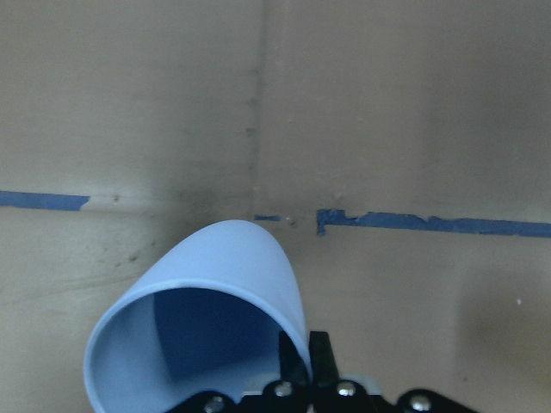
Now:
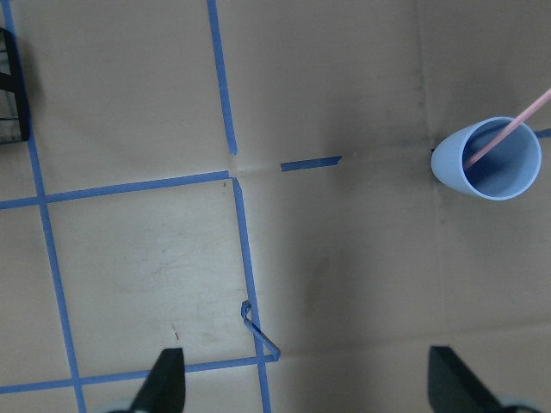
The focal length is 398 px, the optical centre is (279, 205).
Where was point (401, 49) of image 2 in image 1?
[227, 24]
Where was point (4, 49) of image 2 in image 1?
out of view
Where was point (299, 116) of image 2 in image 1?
[17, 109]
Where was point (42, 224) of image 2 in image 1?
out of view
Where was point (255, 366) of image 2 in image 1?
out of view
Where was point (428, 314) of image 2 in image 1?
out of view
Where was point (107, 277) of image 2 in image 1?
out of view
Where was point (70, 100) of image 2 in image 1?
out of view
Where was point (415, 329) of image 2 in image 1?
out of view
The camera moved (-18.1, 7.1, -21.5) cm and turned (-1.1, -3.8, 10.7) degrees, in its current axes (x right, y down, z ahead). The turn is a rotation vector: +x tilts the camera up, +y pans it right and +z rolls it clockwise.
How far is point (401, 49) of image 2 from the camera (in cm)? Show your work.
Same point in image 1: (227, 24)
Lens distortion: small
Corrected for the turn = (227, 24) rotated by (1.1, 3.8, -10.7) degrees = (220, 27)
Parallax in x = 220 − 401 = -181 px
Pixels from centre = 220 − 279 = -59 px
Depth = (focal length × move right − pixels from centre × move ahead) / parallax = (398 × (-18.1) − (-59) × (-21.5)) / (-181) = (-7203.8 − 1268.5) / (-181) = -8472.3 / (-181) = 46.8 cm
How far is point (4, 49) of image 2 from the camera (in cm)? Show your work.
Same point in image 1: out of view, so can't triangulate
Depth ≈ 46.3 cm
